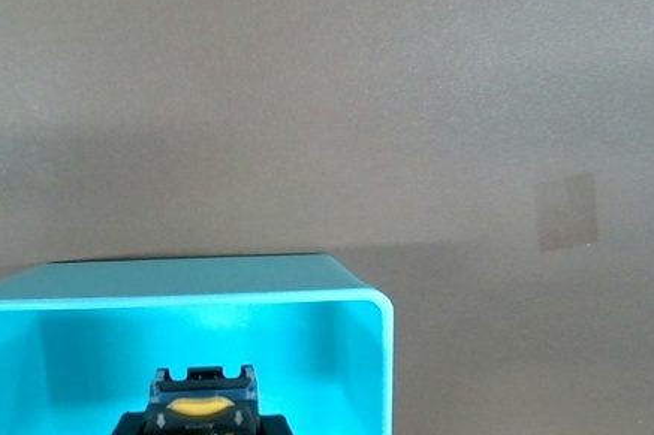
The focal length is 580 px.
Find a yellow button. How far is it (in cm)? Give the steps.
Location: (186, 405)
Endpoints: (168, 406), (232, 406)
Size in the image = 232 - 168 = 64 px
Actual size ~ 1.6 cm
Depth = focal length * actual size / size in the image = 580 * 1.6 / 64 = 14.5 cm
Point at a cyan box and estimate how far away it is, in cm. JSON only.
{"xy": [36, 361], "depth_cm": 24.6}
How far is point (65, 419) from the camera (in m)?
0.256
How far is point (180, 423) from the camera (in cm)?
13.8
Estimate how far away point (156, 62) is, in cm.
22.7
